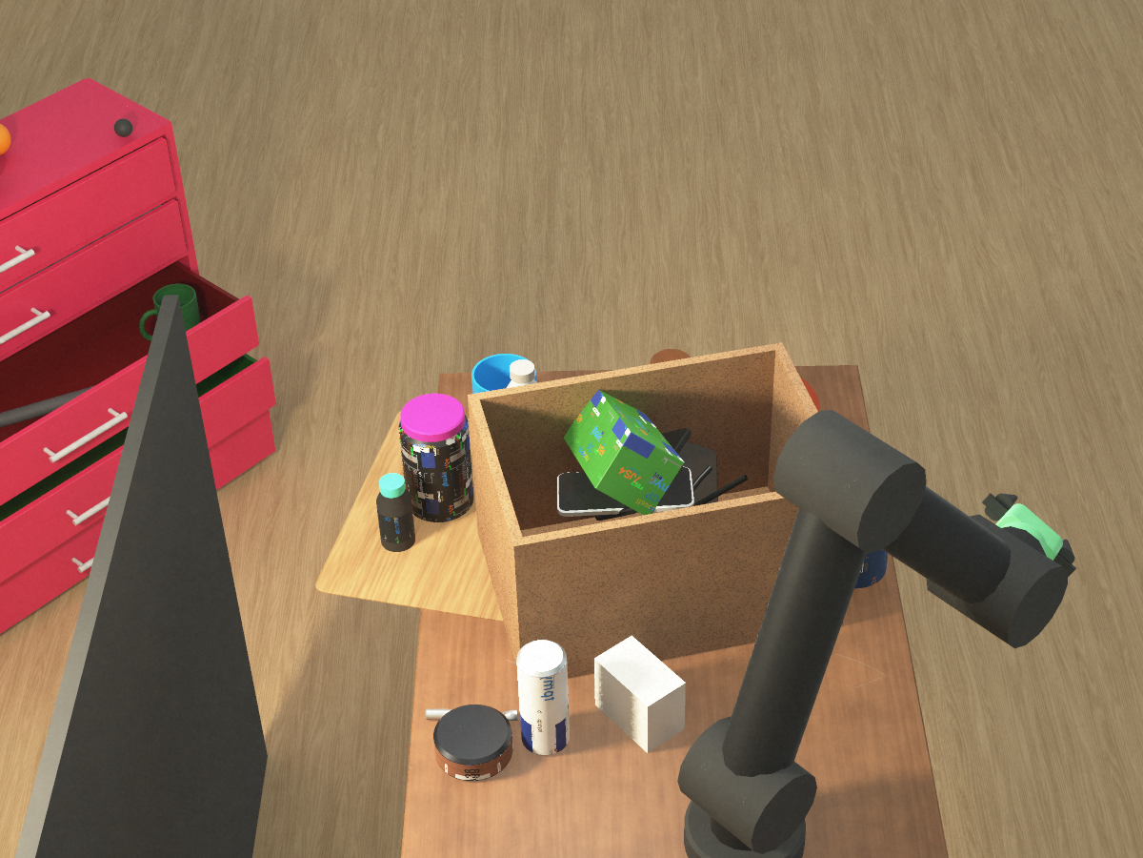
Does the camera see the point at <967, 619> from a shorter distance than the box located at <623, 453>?
no
From where this photo was taken, how far away is the can located at <472, 742>? Roughly is fine. Tell me briefly.
7 ft.
If I'm looking through this camera, how far away is the block located at <639, 693>? Roughly is fine. Answer in a sentence.
It's about 7 ft away.
Say whether the point at <470, 610> is located less than 12 ft from the camera that shot this.
yes
How far does the camera sit from the point at <1111, 447>? Roughly is fine. Answer in a sentence.
I'd estimate 12 ft.
Determine whether the point at <637, 486> or the point at <1128, 697> is closer to the camera. Tell me briefly.
Closer: the point at <637, 486>
Which is nearer to us in this shot, the point at <306, 786> or the point at <942, 501>? Tell me briefly.
The point at <942, 501>, I think.
